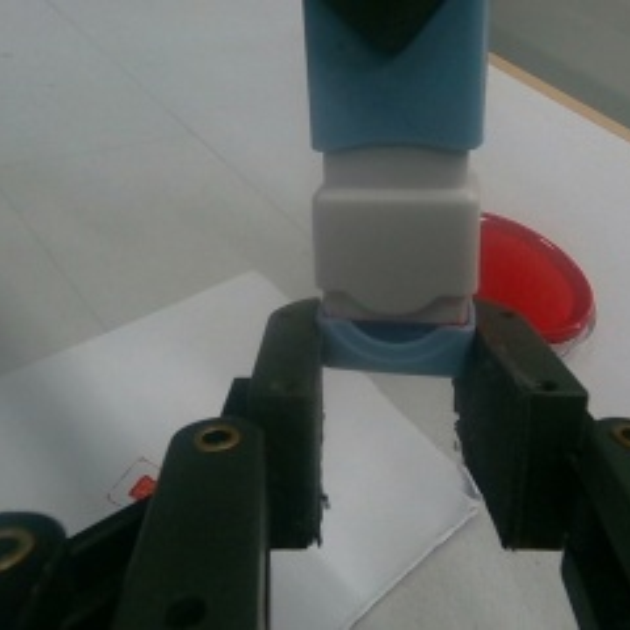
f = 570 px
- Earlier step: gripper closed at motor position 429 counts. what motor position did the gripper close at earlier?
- The gripper closed at 429 counts.
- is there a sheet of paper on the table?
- yes, a white one
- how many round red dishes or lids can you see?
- just one
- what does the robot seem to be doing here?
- handling a stamp-like object, maybe capping or uncapping it
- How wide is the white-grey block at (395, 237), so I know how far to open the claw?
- 2.3 centimeters
